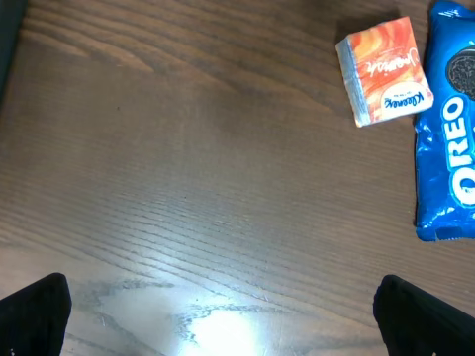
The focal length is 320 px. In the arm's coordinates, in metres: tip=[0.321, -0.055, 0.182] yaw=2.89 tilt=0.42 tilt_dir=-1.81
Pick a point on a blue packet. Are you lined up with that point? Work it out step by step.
Blue packet: pixel (471, 34)
Spot straight below the gripper: (221, 208)
Gap right in the picture ≈ 0.192 m
Gap up in the picture ≈ 0.142 m
Picture right, in the arm's axes = (cos(yaw), sin(yaw)) = (cos(2.89), sin(2.89)) = (-0.969, 0.249)
Picture up, in the arm's axes = (-sin(yaw), cos(yaw)) = (-0.249, -0.969)
Move = gap right × picture right + gap up × picture up = 0.192 × (-0.969, 0.249) + 0.142 × (-0.249, -0.969) = (-0.221, -0.090) m
New position = tip + move = (0.321, -0.055) + (-0.221, -0.090) = (0.100, -0.145) m
Length of the move = √((-0.221)² + (-0.090)²) = 0.239 m
Lined up (within 0.02 m)? 0.239 ≥ 0.02, so no
